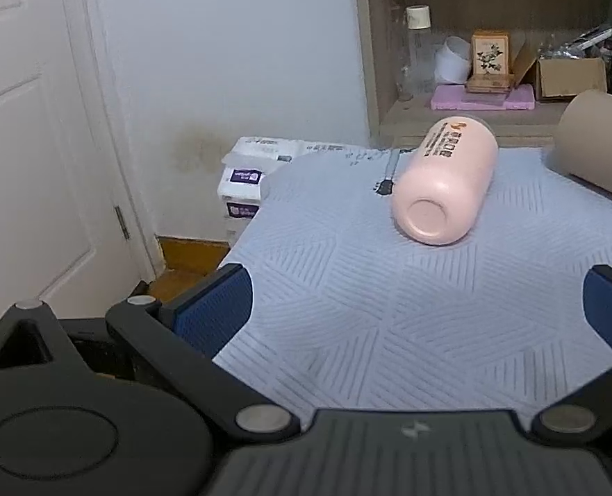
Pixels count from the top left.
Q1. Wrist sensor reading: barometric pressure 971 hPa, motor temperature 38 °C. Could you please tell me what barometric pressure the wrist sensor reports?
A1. The wrist sensor reports a barometric pressure of 971 hPa.

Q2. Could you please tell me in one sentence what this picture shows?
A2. A gripper is held in front of a surface covered with a patterned cloth, where a bottle-like container lies on its side, with a shelf of assorted items, a wall and a door in the background.

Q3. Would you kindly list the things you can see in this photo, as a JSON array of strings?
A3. ["gripper", "pink cylindrical container", "beige cylindrical object", "patterned cloth", "packages with purple labels", "shelf", "clear bottle", "cardboard box", "door", "wall"]

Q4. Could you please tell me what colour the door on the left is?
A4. The door on the left is white.

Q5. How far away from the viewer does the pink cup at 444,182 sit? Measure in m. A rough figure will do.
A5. 0.33 metres

